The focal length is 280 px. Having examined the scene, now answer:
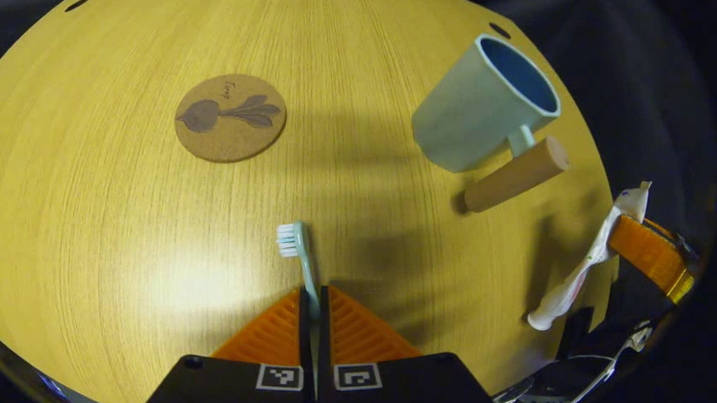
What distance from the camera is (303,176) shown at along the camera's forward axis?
0.595 feet

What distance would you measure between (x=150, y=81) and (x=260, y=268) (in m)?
0.199

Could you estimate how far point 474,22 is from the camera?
1.166ft

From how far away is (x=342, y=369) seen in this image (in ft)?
0.239

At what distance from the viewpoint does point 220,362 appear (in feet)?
0.220

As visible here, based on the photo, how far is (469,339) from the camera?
18.4 centimetres

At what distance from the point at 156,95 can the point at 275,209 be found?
5.87 inches

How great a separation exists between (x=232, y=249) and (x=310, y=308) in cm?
6.3

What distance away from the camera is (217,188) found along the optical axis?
159 mm

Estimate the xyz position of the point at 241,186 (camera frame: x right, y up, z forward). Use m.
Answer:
(-0.076, 0.010, 0.165)

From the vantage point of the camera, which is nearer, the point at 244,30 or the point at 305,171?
the point at 305,171

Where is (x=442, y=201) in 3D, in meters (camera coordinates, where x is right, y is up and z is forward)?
(0.068, 0.000, 0.211)

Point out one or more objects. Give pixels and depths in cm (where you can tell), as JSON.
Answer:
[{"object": "single wooden handle", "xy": [514, 174], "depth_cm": 14.2}, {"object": "tabletop", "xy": [96, 211], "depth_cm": 12.1}, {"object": "tube", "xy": [582, 266]}]

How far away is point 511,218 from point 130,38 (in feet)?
1.456

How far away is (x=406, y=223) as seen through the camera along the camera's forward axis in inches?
7.69

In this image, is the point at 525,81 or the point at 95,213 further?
the point at 525,81

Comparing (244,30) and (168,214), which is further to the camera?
(244,30)

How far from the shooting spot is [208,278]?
5.58 inches
